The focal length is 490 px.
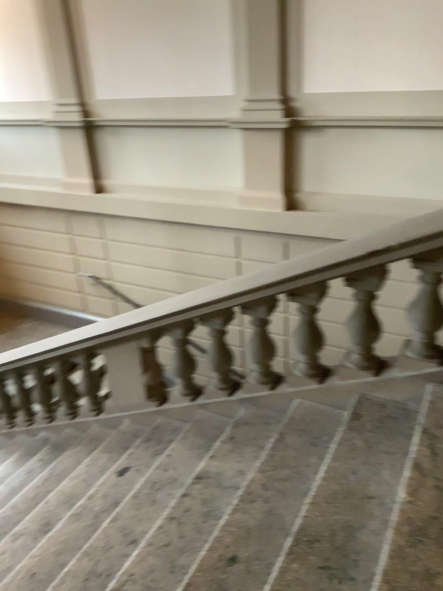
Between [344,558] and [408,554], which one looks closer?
[408,554]

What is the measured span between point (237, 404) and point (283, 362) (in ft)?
1.56

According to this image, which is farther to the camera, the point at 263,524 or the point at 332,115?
the point at 332,115

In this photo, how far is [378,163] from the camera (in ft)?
15.3

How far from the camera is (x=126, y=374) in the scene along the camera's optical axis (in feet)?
11.8

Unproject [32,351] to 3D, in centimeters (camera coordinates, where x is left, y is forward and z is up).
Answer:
(148, 387, -49)

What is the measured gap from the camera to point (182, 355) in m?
3.24

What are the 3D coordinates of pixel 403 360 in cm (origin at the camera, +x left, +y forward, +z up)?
(-94, 253, -37)

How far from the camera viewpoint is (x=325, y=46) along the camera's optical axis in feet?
14.9

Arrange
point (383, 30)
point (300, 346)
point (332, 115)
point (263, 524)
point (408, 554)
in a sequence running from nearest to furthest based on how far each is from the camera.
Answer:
1. point (408, 554)
2. point (263, 524)
3. point (300, 346)
4. point (383, 30)
5. point (332, 115)

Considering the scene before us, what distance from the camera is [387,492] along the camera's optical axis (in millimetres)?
1972

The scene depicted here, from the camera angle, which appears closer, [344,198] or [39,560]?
[39,560]

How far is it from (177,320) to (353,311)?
3.56 ft

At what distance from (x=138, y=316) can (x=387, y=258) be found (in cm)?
170

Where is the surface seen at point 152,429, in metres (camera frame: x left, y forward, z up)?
(0.47, 3.40, -0.97)

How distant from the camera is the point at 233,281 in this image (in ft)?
9.58

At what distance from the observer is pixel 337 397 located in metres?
2.69

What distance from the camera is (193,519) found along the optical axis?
2.27 m

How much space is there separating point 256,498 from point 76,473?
1.60 metres

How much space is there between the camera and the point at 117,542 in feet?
7.76

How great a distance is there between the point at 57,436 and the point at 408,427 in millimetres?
2904

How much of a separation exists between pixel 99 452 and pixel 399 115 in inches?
148

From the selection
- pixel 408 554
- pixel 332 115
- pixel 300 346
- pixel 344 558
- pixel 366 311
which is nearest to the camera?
pixel 408 554
